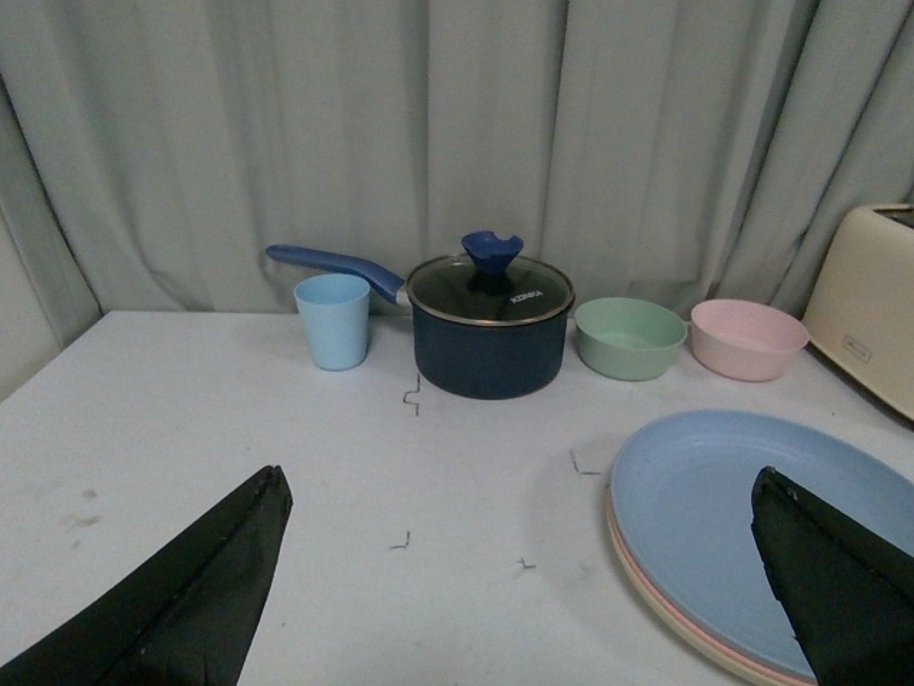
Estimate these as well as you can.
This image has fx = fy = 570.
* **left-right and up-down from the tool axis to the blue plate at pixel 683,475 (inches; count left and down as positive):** (-6.8, 9.6)
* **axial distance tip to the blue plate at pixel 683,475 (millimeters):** 265
